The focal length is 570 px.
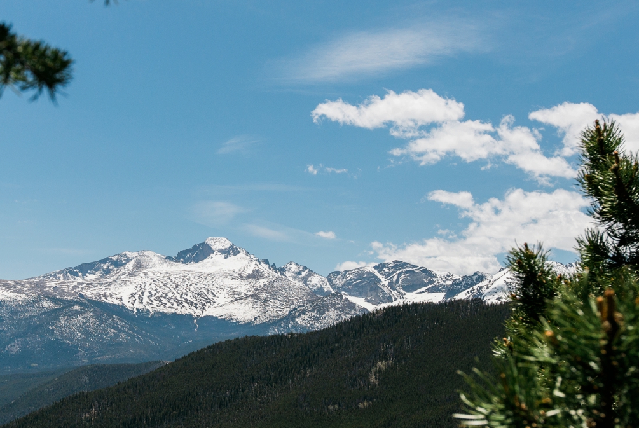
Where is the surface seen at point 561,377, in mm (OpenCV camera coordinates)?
(812, 586, 2173)

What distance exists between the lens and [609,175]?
5721 millimetres

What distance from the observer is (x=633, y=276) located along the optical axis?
16.9ft

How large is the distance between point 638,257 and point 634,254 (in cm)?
8

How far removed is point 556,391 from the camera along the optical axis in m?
2.21

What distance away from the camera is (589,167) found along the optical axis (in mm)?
5918

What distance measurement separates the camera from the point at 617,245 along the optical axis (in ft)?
19.1

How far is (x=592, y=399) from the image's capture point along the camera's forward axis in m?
2.12

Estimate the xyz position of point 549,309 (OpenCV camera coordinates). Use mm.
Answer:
(834, 378, 2372)

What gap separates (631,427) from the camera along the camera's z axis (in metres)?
2.15

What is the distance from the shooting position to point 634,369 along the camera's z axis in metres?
2.10

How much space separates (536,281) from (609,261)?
2.54 feet

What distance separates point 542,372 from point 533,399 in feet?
2.78

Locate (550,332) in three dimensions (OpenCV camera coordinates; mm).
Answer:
(777, 433, 2190)

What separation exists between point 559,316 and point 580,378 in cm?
23

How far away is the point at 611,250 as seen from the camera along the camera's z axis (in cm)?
584
